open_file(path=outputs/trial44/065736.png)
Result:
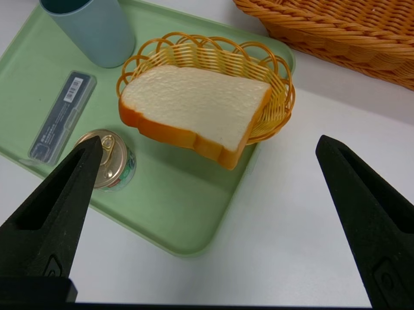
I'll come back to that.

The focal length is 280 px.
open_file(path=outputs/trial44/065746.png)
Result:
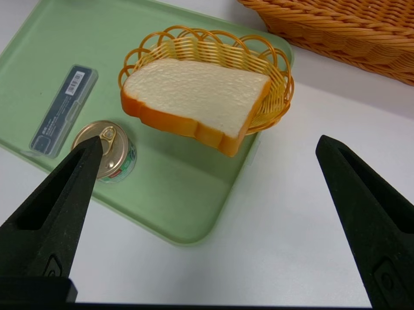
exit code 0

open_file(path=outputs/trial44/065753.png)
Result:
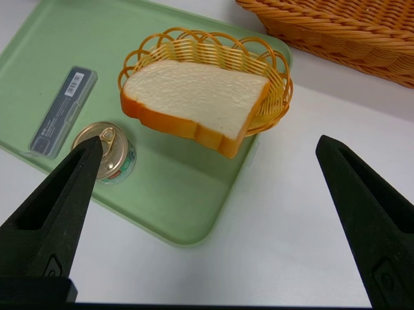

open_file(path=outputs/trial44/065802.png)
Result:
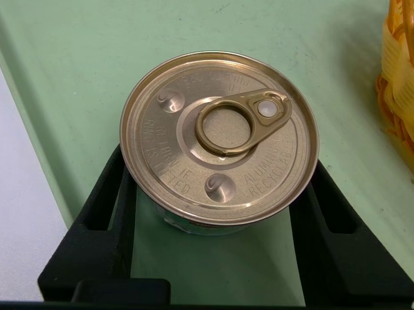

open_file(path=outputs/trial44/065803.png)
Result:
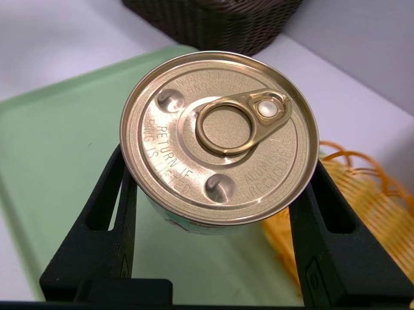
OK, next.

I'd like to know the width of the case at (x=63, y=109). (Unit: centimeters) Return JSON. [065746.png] {"answer_cm": 3.7}
